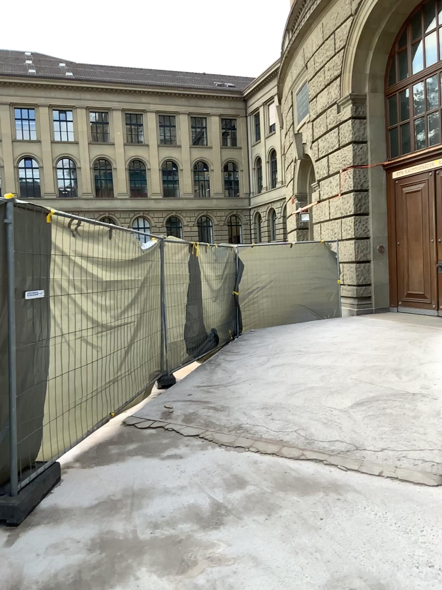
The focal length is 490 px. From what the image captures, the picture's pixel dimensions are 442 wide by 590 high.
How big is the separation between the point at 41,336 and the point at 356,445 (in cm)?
261

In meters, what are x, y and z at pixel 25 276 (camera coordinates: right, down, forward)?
(-1.27, -0.11, 3.17)

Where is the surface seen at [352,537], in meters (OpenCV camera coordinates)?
(0.73, 1.36, 2.73)

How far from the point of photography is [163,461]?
3.88 m

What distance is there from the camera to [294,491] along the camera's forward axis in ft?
10.9

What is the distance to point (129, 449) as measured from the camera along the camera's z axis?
4148mm

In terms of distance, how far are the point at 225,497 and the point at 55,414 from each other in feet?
4.64

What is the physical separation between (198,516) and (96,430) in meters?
1.94

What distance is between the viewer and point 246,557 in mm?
2562

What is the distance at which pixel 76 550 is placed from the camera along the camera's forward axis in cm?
266

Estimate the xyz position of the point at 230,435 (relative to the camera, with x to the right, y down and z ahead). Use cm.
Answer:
(7, 126, 435)

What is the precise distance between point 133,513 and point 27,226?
194 cm

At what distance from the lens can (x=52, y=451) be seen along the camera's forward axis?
3623 millimetres

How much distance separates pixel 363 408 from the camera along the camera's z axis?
482 cm

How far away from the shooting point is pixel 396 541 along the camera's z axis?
2.67 meters

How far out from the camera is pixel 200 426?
4.61 meters
